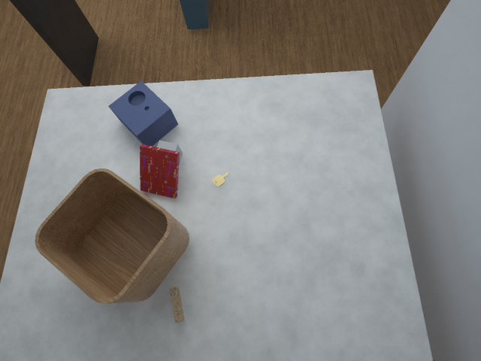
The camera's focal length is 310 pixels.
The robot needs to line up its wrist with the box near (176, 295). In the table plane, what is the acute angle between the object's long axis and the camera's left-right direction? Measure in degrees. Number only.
75
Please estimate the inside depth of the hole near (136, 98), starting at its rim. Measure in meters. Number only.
0.017
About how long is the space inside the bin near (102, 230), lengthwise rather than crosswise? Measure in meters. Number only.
0.202
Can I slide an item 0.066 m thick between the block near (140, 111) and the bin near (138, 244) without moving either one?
yep
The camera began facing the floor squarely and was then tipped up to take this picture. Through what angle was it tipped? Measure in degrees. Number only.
21
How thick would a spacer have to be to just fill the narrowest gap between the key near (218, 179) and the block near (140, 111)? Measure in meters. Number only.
0.180
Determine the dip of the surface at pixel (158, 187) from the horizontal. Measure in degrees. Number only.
43
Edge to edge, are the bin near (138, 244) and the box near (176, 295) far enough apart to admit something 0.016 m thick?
yep
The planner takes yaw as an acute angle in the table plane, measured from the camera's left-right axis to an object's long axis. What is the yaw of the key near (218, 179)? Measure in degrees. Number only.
38
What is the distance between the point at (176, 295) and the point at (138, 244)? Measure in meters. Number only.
0.151
